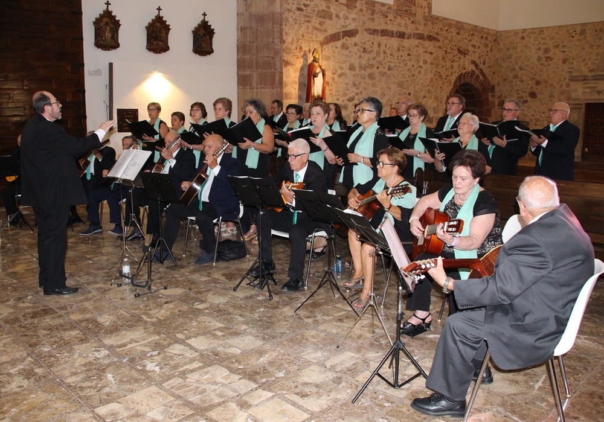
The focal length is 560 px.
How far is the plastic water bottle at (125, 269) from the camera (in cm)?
583.6
